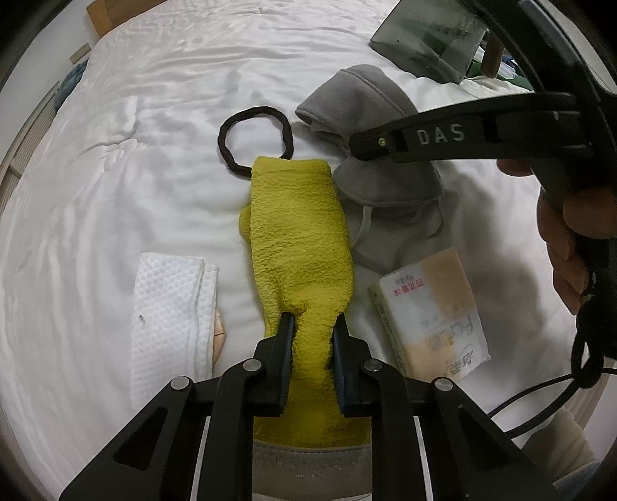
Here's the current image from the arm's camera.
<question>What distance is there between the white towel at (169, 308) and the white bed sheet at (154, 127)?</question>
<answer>174 mm</answer>
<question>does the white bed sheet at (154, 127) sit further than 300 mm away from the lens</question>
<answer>no</answer>
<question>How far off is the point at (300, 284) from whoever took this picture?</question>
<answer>109 mm</answer>
